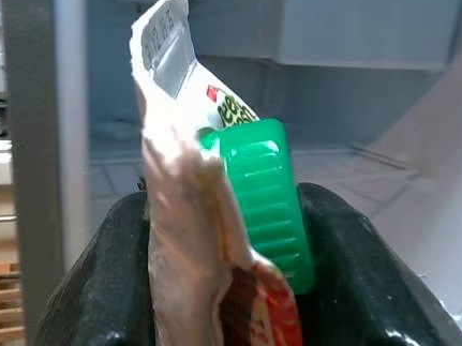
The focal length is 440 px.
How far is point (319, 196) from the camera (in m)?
0.076
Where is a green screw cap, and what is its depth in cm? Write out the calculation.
Position in the image: (252, 149)
Edge pixels: (236, 125), (313, 276)
Span in the image = sqrt((313 - 236)**2 + (276 - 125)**2) = 169 px
Actual span ~ 2.6 cm
Distance from the camera = focal length * actual span / span in the image = 440 * 2.6 / 169 = 6.8 cm
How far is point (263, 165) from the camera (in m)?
0.068
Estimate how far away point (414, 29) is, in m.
0.372
